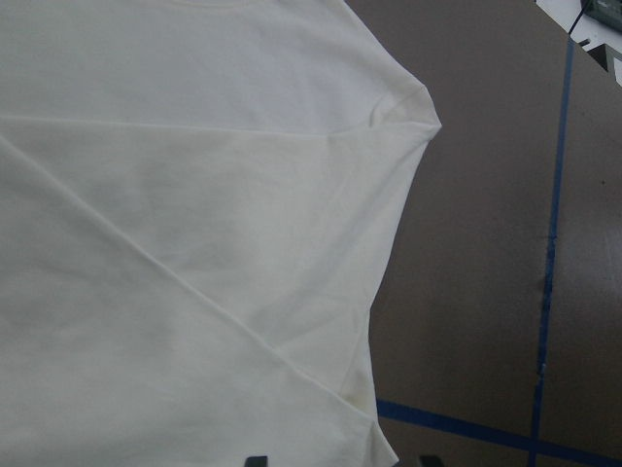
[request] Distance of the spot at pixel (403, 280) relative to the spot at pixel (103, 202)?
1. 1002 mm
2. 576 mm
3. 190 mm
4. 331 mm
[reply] 3. 190 mm
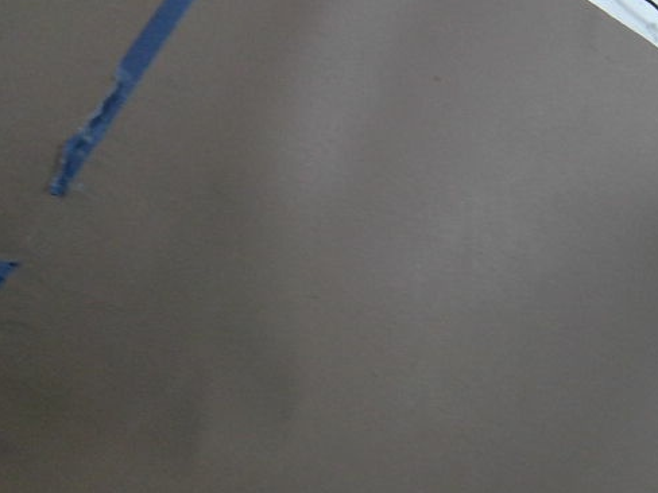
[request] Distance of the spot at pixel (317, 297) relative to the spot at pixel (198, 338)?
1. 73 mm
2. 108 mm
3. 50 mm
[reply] 3. 50 mm
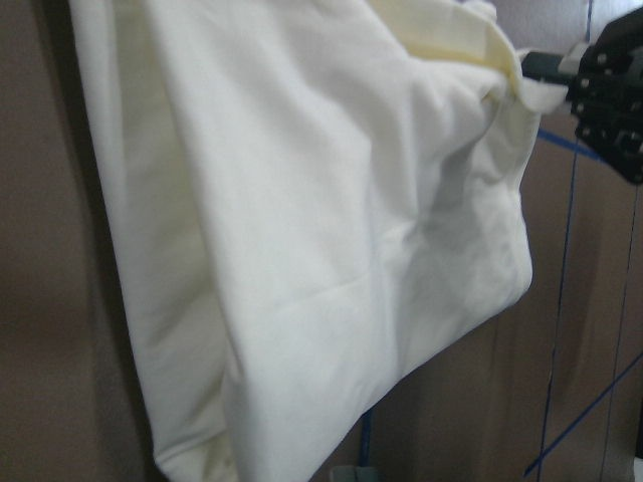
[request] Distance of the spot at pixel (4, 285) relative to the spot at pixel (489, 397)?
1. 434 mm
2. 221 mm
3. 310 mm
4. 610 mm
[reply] 1. 434 mm
